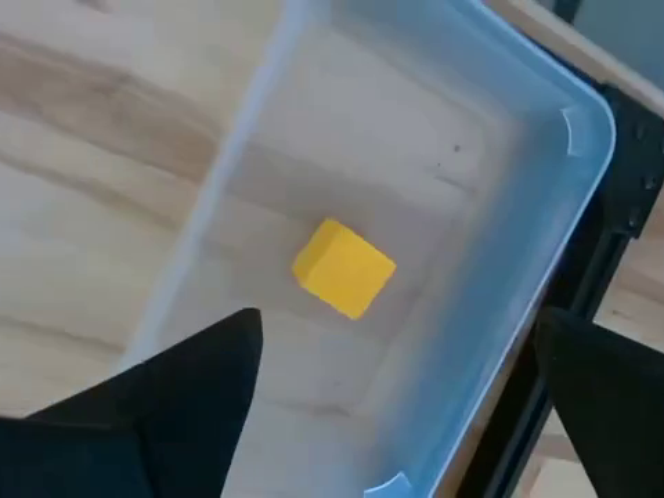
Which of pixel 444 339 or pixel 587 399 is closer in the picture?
pixel 587 399

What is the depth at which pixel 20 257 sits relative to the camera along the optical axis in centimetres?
18.2

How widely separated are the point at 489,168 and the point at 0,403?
0.24 m

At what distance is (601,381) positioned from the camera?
77 mm

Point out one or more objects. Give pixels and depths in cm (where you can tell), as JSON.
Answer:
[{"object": "clear tray", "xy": [560, 166]}, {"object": "yellow cube", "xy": [342, 270], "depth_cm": 18.3}]

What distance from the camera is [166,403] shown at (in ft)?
0.21

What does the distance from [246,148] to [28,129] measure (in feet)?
0.26

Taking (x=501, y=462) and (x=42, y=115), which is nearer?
(x=42, y=115)

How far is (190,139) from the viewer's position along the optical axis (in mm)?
189

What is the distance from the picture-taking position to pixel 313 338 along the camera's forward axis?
0.22 metres

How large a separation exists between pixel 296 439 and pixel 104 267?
12.5 cm

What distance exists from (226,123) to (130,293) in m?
0.08

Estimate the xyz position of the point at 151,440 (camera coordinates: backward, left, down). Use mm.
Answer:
(-62, 24, 26)

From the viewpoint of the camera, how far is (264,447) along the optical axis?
0.23 m

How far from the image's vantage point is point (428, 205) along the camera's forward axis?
8.72 inches

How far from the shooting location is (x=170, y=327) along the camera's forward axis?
0.20 metres

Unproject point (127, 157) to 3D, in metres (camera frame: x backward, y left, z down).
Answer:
(-0.184, 0.082, -0.037)

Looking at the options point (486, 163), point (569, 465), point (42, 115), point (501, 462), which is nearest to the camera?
point (42, 115)
